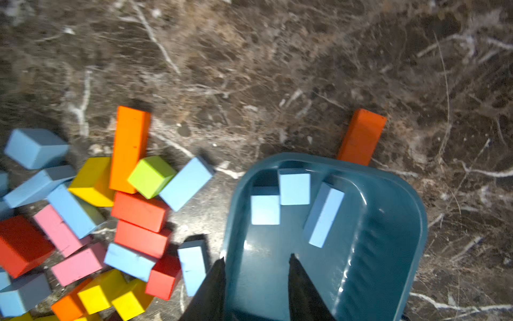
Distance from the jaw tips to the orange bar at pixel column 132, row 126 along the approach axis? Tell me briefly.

Around 13.0 cm forward.

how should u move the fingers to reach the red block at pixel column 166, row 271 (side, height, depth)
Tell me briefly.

Estimate: 10.4 cm left, 10.9 cm down and 7.3 cm forward.

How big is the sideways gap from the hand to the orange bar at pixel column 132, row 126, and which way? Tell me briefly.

Something like 13.5 cm left.

